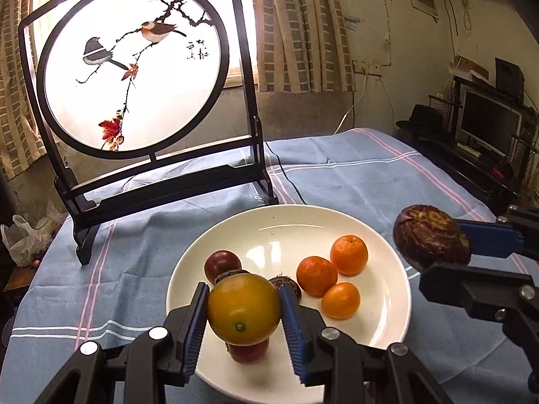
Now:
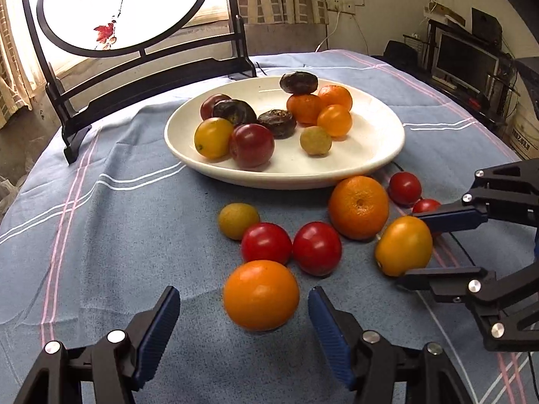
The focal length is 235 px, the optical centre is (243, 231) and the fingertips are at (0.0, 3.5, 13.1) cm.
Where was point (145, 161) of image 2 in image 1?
[151, 306]
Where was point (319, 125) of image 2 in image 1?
[326, 306]
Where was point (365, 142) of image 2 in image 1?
[370, 318]
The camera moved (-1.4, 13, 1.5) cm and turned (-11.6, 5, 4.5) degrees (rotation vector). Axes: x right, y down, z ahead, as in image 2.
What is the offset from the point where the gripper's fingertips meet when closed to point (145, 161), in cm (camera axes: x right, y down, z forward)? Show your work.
In image 1: (151, 306)
Lens distortion: too large to triangulate
Depth ≈ 24.8 cm
Right of the camera ≈ -11.4 cm
Down from the camera ≈ -8.2 cm
Offset = (right, down, depth) − fingertips = (-11.4, -8.2, 24.8) − (0.0, 3.5, 13.1) = (-11.4, -11.7, 11.7) cm
Between the fingers? no
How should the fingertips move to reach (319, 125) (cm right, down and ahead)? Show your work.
In image 1: (326, 306)
Lens distortion: too large to triangulate
Depth ≈ 21.0 cm
Right of the camera ≈ 7.7 cm
Down from the camera ≈ -10.7 cm
Offset = (right, down, depth) − fingertips = (7.7, -10.7, 21.0) − (0.0, 3.5, 13.1) = (7.7, -14.2, 7.9) cm
Between the fingers? no
